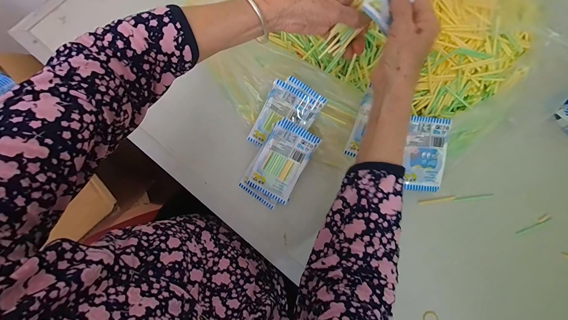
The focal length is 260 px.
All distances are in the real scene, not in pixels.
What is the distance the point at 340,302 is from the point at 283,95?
0.270 m

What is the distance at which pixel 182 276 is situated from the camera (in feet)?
0.939

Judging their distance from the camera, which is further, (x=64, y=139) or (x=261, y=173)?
(x=261, y=173)

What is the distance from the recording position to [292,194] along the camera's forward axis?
1.303ft

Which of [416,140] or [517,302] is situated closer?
[416,140]

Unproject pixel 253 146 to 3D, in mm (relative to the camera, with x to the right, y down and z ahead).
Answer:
(-48, -21, 408)

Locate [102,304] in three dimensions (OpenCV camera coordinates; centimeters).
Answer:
(-14.2, 11.3, 20.3)

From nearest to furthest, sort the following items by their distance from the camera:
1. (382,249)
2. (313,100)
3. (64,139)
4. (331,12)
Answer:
(64,139)
(382,249)
(331,12)
(313,100)

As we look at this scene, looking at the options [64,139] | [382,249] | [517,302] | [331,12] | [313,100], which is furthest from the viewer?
[517,302]

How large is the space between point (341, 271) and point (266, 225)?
6.03 inches

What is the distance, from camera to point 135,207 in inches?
25.00

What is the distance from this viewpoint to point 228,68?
0.390m

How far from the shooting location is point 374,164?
0.287m

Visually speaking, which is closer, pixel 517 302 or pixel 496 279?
pixel 517 302

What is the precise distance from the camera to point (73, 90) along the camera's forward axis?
0.223 meters

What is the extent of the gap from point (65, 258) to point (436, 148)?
0.439 metres

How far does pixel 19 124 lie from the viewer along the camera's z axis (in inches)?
7.47

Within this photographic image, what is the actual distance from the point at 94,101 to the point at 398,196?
0.309m

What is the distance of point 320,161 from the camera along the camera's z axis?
0.388 meters

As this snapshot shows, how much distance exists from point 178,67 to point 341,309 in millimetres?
303

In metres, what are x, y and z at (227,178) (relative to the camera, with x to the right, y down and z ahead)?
(-0.088, 0.029, 0.405)

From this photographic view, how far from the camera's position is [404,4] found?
29.0 cm

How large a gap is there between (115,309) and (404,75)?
34.4 centimetres
